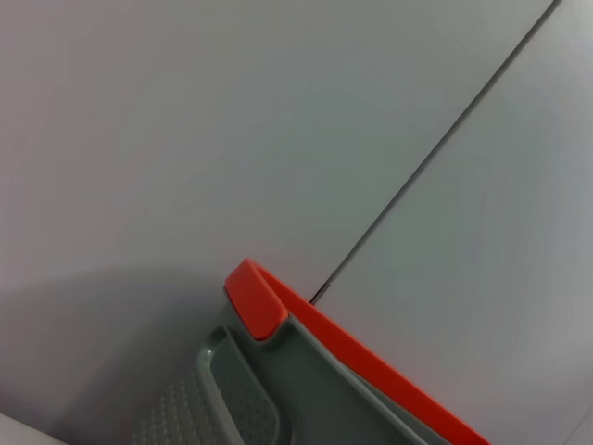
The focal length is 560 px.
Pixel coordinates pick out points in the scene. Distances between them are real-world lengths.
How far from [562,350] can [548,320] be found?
4.9 cm

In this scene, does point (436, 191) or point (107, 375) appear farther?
point (436, 191)

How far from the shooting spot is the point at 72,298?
414 mm

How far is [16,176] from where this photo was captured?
382mm

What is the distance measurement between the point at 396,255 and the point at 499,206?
11.7 cm

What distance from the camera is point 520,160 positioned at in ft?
1.760

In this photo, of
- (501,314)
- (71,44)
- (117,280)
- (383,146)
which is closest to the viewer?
(71,44)

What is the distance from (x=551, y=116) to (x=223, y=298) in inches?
13.78

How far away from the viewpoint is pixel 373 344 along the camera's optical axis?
0.524m

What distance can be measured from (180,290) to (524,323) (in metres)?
0.363

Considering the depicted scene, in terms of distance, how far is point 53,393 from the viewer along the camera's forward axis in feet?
1.396

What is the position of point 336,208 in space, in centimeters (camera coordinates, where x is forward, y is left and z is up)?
(47.6, -3.9, 1.5)

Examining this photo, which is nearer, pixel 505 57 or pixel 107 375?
pixel 107 375

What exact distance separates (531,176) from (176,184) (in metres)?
0.339

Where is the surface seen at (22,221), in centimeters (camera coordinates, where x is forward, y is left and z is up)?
(39.0, 18.3, 0.4)

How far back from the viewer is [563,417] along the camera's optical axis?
646 millimetres

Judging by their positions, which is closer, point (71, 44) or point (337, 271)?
point (71, 44)

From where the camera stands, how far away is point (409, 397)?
1.742 feet

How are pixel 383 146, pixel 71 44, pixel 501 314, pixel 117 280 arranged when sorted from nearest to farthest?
pixel 71 44
pixel 117 280
pixel 383 146
pixel 501 314

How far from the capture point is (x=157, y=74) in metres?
0.400

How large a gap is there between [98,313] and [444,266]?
1.013 ft

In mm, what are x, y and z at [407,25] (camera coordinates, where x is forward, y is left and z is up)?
(461, -94, 163)

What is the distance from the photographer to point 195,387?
334 millimetres
